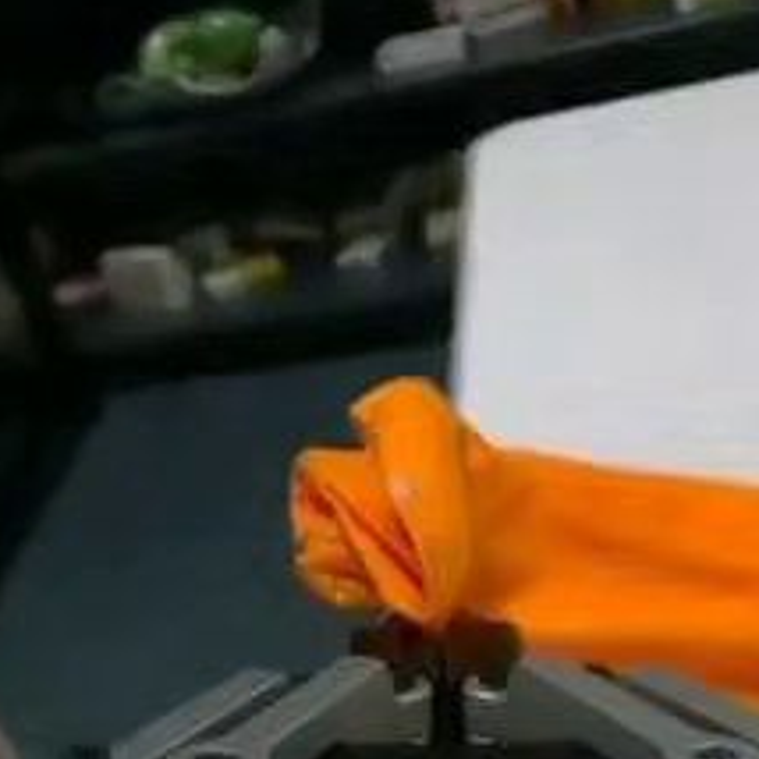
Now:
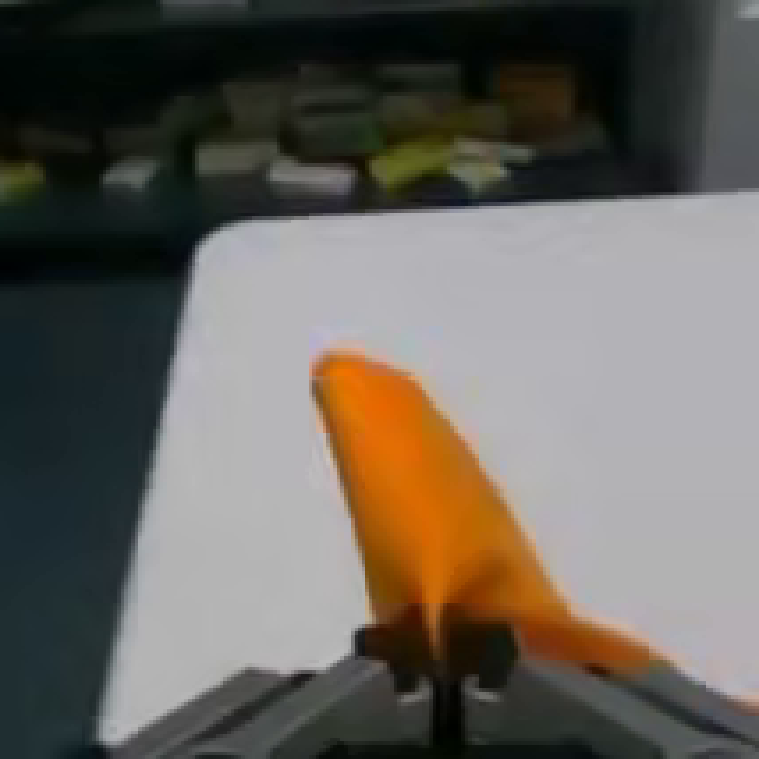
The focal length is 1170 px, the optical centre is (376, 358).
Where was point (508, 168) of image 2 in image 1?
hidden
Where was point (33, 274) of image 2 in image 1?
[279, 361]
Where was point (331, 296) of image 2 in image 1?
[626, 170]
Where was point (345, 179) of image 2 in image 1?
hidden
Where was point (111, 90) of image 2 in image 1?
[339, 174]
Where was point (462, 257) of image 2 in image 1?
out of view
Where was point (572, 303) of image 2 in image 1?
out of view
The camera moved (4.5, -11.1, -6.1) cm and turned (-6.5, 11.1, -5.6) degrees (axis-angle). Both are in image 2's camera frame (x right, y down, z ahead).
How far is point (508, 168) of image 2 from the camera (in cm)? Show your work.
Match in image 1: hidden, so can't triangulate
Depth by eye ≈ 191.2 cm
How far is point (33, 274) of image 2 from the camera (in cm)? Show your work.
Match in image 1: (279, 361)
Lens distortion: small
With the camera's turn undone = (279, 361) rotated by (6.5, -11.1, 5.6) degrees = (50, 204)
Shift in y = 204 - 274 = -70 px
Pixels from centre = 204 - 358 = -154 px
Depth = (focal length · move down - pixels from centre · move ahead) / shift = (1170 · (-11.1) - (-154) · (-6.1)) / (-70) = (-12987 - 939.4) / (-70) = -13926.4 / (-70) = 198.9 cm
